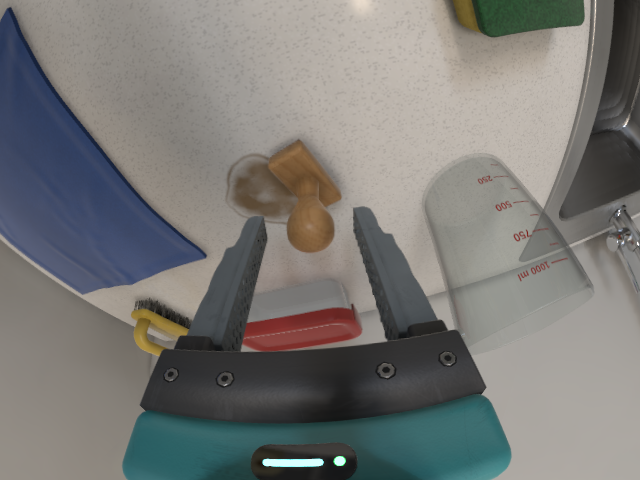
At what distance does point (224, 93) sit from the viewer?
5.95 inches

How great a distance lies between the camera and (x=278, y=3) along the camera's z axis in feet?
0.36

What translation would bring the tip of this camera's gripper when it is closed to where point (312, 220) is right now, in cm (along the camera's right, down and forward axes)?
(0.2, -0.1, -0.9)

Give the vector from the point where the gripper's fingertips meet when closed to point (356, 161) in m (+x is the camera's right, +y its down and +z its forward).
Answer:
(0.036, -0.052, 0.039)

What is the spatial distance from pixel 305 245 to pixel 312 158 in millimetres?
66

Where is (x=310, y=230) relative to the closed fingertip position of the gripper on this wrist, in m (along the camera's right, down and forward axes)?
(0.001, 0.005, -0.009)

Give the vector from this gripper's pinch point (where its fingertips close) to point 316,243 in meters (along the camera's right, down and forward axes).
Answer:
(0.005, 0.013, -0.005)

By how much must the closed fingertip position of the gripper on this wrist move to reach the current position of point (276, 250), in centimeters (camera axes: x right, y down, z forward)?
(-4.1, 2.2, 12.6)

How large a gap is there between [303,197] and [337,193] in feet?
0.13

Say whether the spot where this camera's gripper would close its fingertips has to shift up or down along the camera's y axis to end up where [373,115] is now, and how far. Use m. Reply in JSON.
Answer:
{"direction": "up", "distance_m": 0.078}

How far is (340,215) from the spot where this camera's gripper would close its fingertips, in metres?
0.09

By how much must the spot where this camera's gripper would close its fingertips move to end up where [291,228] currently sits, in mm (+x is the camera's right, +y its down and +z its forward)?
(-11, 3, -5)

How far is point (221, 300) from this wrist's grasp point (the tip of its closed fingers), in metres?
0.09

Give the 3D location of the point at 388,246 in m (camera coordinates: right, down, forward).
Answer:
(0.031, 0.003, 0.119)

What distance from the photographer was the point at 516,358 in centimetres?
32.2

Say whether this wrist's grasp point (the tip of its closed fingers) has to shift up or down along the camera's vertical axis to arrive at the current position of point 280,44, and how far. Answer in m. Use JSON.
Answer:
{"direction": "up", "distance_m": 0.106}

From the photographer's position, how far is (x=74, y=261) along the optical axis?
269 mm

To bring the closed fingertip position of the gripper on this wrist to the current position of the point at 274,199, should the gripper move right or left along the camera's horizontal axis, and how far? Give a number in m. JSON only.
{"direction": "left", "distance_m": 0.033}

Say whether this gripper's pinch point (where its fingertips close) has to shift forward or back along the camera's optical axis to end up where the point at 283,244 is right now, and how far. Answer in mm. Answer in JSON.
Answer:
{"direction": "forward", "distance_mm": 118}
